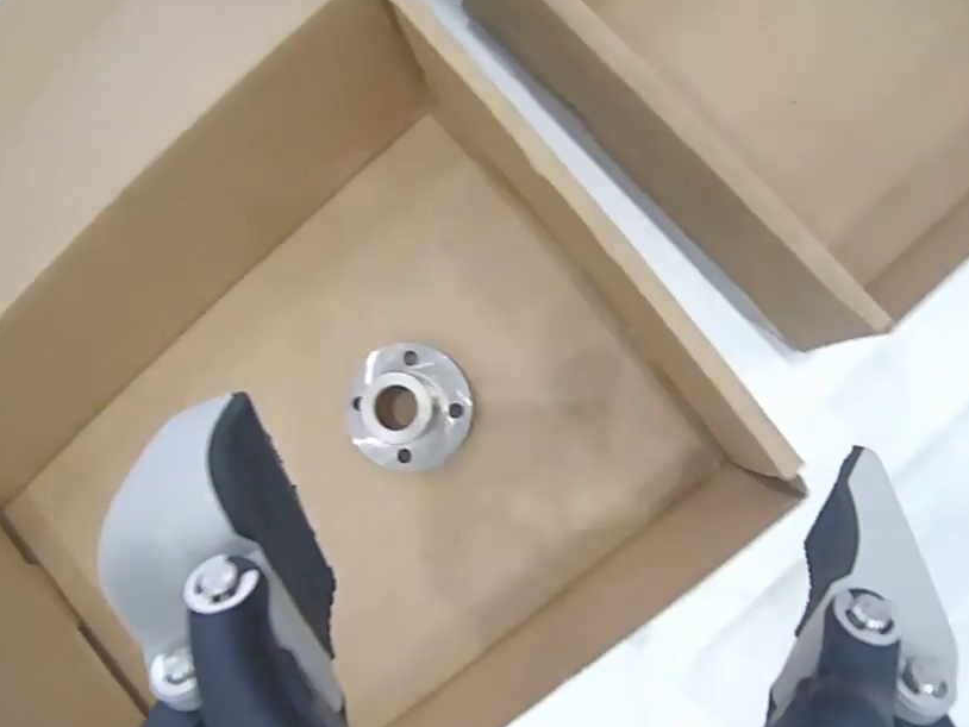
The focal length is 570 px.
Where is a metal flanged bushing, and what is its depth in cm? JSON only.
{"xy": [411, 400], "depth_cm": 24.1}
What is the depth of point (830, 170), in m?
0.23
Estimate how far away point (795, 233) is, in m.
0.17
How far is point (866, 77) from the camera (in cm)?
23.2
